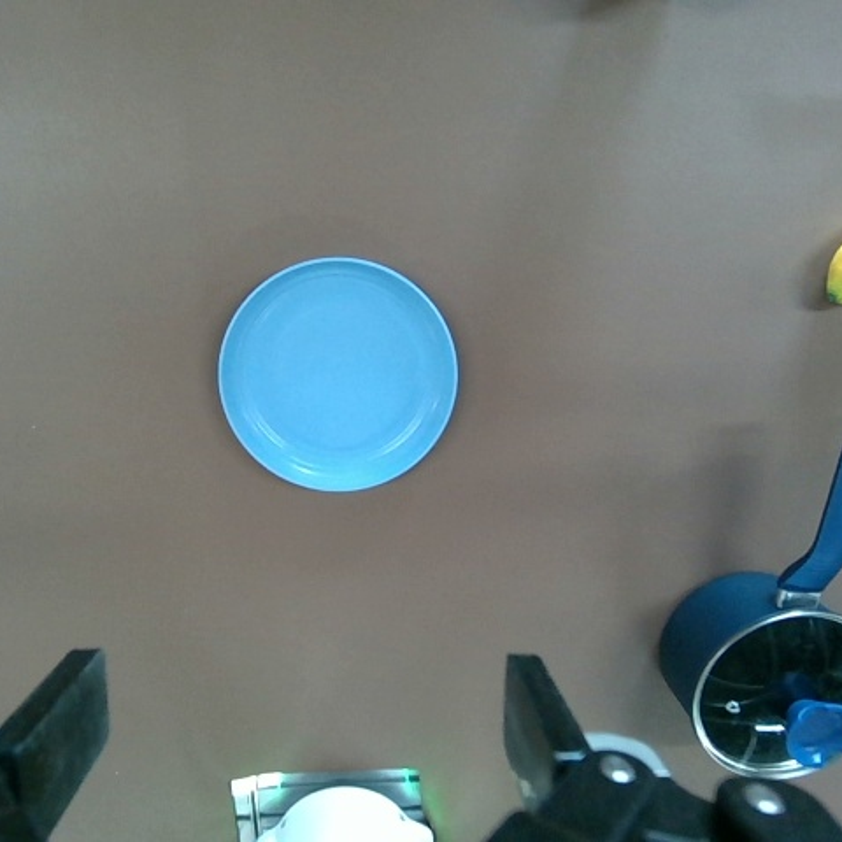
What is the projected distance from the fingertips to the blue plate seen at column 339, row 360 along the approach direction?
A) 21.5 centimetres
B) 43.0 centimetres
B)
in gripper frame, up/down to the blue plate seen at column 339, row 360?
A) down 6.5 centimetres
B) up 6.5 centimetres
B)
